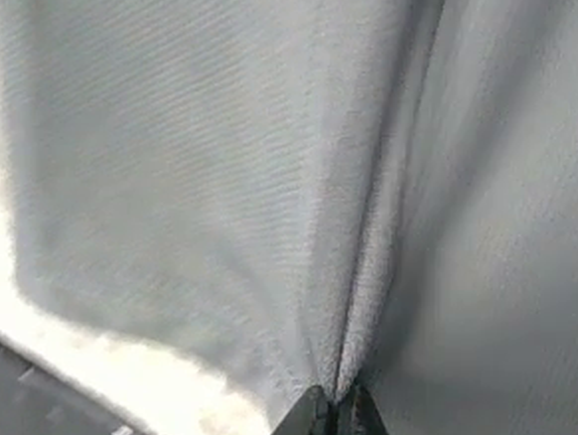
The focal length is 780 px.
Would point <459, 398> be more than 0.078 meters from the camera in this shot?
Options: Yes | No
Yes
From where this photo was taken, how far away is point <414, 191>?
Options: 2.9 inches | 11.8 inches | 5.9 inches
5.9 inches
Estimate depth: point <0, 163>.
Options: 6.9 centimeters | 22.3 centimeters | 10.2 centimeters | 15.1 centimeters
22.3 centimeters
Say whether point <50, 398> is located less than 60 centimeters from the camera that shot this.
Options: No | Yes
Yes
